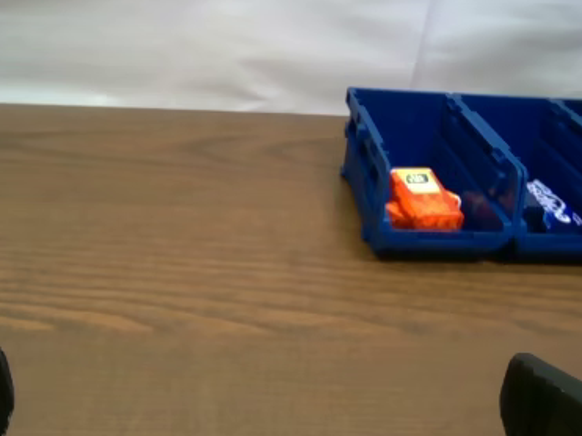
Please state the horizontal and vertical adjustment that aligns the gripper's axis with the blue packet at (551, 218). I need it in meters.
You'd move 0.221 m to the right and 0.119 m down.

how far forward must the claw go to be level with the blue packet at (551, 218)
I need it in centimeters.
Something like 29.1 cm.

